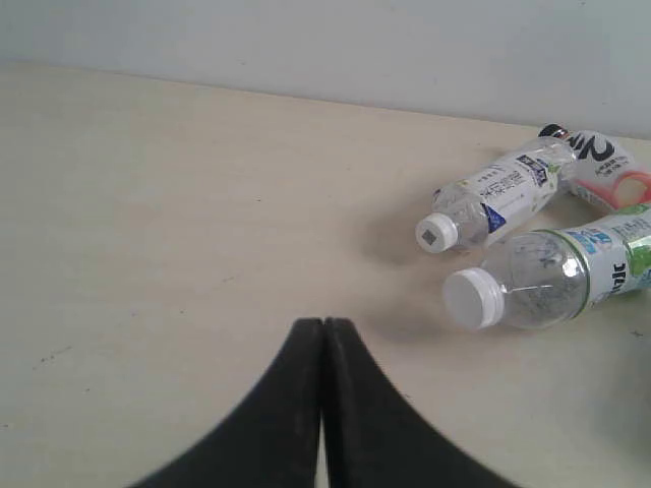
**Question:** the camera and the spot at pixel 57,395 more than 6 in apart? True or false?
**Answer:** true

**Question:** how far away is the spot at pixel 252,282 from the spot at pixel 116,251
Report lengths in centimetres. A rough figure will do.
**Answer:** 11 cm

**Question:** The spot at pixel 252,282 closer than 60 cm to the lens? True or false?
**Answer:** true

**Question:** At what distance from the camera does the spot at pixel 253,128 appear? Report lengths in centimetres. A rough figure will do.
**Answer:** 58 cm

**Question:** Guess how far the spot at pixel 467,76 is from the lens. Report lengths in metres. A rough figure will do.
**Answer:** 0.67 m

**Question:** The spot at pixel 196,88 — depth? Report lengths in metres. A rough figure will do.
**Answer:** 0.64 m

